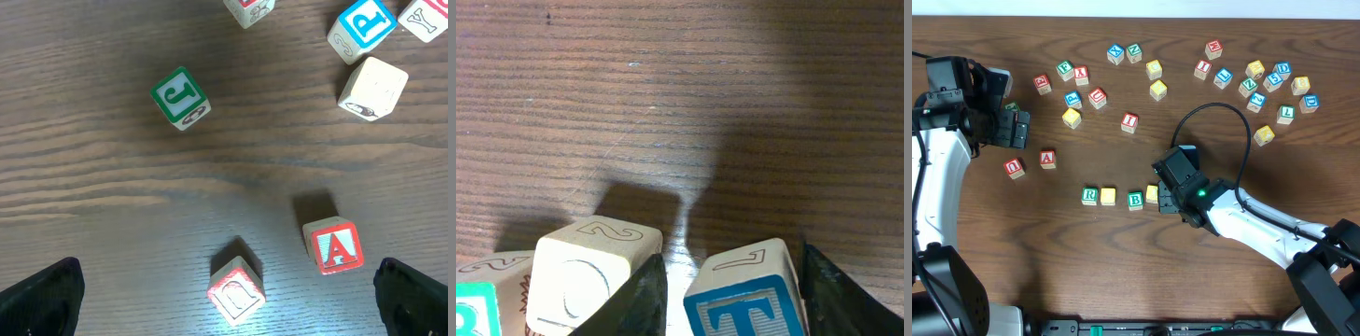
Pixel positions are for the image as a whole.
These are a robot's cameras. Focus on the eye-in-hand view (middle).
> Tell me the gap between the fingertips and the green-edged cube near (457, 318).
About 8.4cm straight-line.
